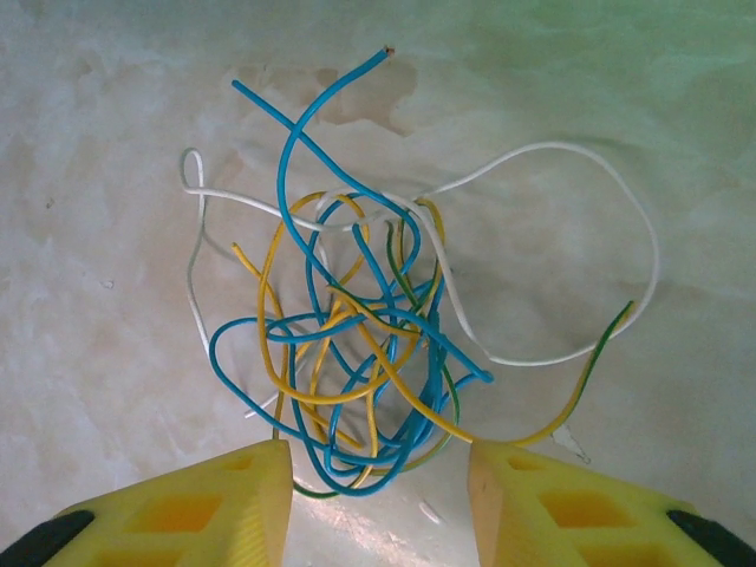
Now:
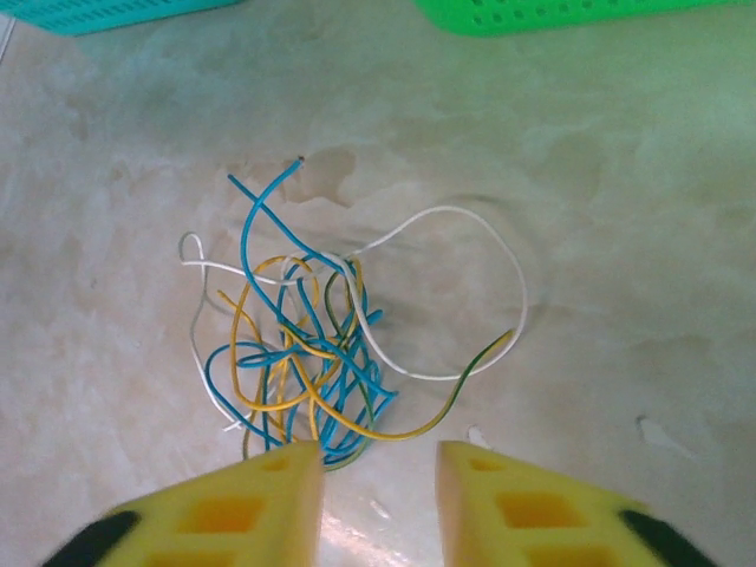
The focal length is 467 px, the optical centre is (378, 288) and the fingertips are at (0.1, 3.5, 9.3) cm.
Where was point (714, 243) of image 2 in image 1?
out of view
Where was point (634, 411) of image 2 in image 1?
out of view
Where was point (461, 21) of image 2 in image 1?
out of view
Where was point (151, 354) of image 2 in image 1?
[127, 298]
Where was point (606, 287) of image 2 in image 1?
[753, 267]
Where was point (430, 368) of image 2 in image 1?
[508, 350]
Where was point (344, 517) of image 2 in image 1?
[381, 520]
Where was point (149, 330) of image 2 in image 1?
[125, 267]
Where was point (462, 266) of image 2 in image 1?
[557, 224]
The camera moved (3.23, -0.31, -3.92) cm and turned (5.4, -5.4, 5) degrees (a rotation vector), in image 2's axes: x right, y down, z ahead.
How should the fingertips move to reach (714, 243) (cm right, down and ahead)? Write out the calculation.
Match in image 1: out of view, so can't triangulate
Estimated depth ~ 13.5 cm
Right of the camera ~ 9.9 cm
Down from the camera ~ -1.3 cm
Offset = (right, down, depth) - fingertips = (9.9, -1.3, 13.5) - (0.1, 3.5, 9.3) = (9.8, -4.8, 4.2) cm
If I closed now, would that point be between the fingertips? no
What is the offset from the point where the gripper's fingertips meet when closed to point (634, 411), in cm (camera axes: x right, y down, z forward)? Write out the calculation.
Match in image 1: out of view, so can't triangulate
Estimated depth ~ 13.5 cm
Right of the camera = (x - centre x) * depth / focal length = (634 - 378) * 13.5 / 467 = 7.4 cm
Down from the camera = (y - centre y) * depth / focal length = (411 - 288) * 13.5 / 467 = 3.6 cm
Offset = (right, down, depth) - fingertips = (7.4, 3.6, 13.5) - (0.1, 3.5, 9.3) = (7.3, 0.1, 4.2) cm
If I closed now, would that point be between the fingertips? no
